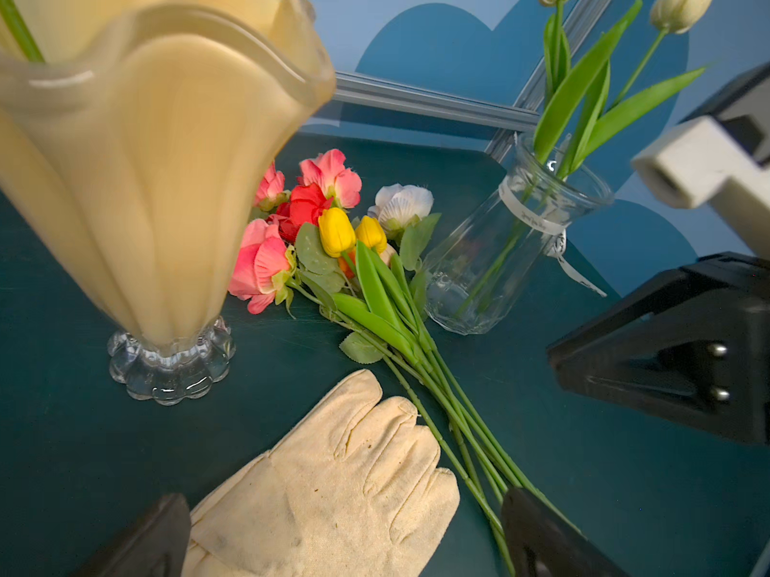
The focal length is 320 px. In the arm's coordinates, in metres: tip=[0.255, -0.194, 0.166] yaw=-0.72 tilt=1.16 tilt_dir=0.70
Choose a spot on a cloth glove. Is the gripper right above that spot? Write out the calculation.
Cloth glove: pixel (344, 503)
Where the gripper would land: (273, 539)
Offset right in the image ≈ 0.049 m
Offset up in the image ≈ 0.022 m
Image right, in the arm's axes = (cos(yaw), sin(yaw)) = (cos(-0.72), sin(-0.72)) = (0.752, -0.659)
Image up, in the arm's axes = (-sin(yaw), cos(yaw)) = (0.659, 0.752)
Move = offset right * image right + offset up * image up = 0.049 * (0.752, -0.659) + 0.022 * (0.659, 0.752) = (0.051, -0.016) m
New position = tip + move = (0.255, -0.194) + (0.051, -0.016) = (0.306, -0.210) m
Distance to move = sqrt(0.051^2 + (-0.016)^2) = 0.053 m
Lined up (within 0.02 m)? 0.053 >= 0.02, so no
